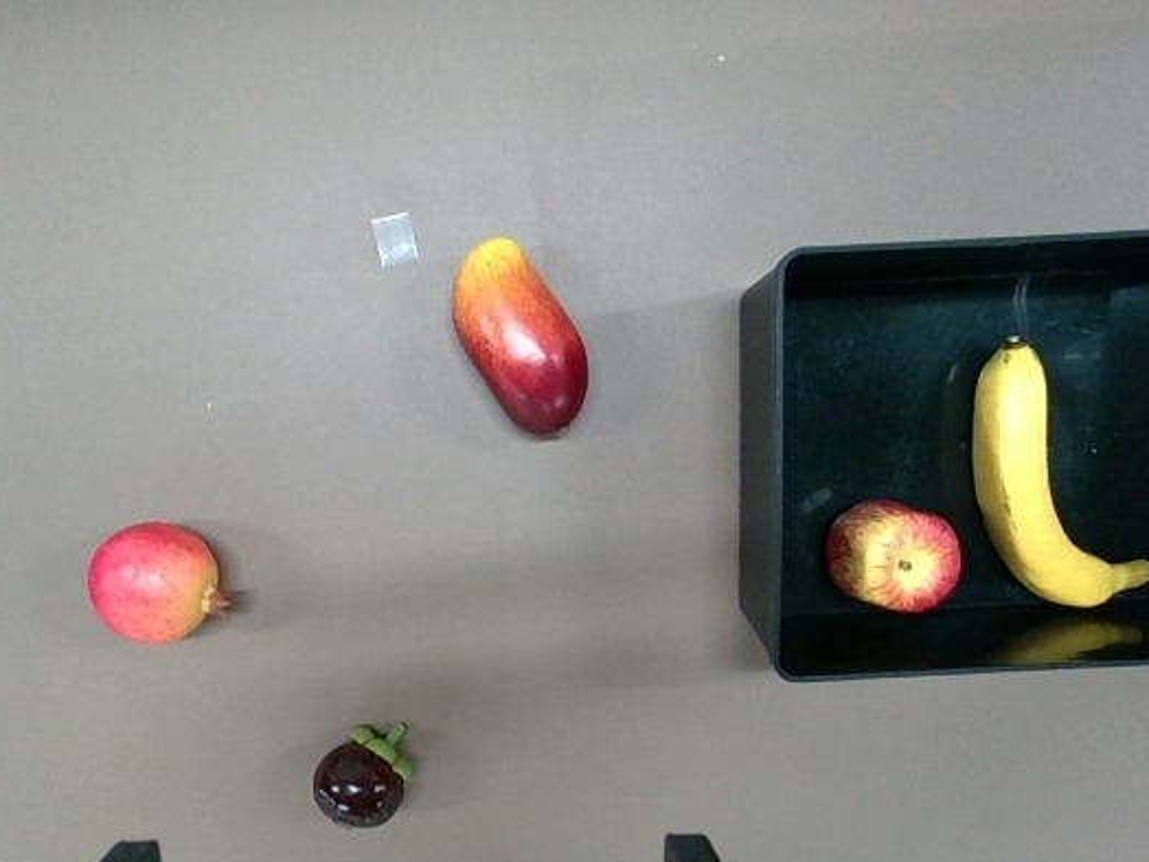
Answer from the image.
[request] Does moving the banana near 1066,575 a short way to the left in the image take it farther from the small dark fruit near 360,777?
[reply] No
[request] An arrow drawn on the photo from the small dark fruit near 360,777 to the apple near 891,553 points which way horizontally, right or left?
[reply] Right
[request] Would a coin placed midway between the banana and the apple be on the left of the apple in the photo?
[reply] No
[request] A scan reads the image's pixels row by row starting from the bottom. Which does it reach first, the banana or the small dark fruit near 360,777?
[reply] The small dark fruit
